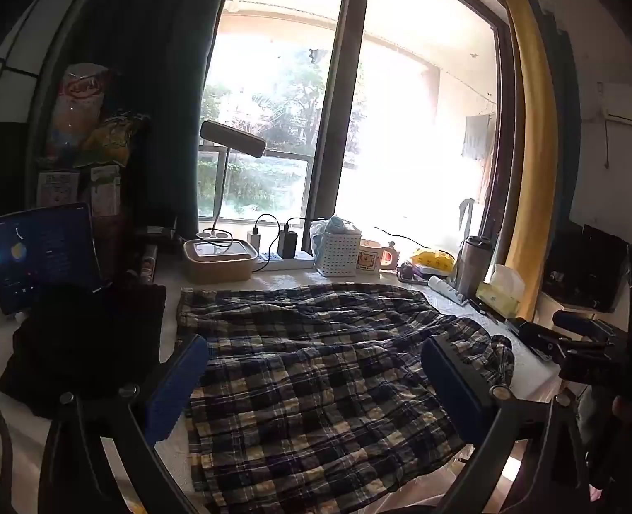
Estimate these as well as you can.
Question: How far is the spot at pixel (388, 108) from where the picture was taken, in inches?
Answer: It's about 30.4 inches away.

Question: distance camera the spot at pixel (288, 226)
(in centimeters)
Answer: The depth is 73.8 centimeters.

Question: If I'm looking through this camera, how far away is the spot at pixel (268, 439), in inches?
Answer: 7.9 inches from the camera.

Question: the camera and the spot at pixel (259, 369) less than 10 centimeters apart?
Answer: no

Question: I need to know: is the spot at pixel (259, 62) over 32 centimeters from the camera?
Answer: yes

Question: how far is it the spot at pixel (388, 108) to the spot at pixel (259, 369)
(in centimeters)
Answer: About 89.4 centimeters, straight-line.

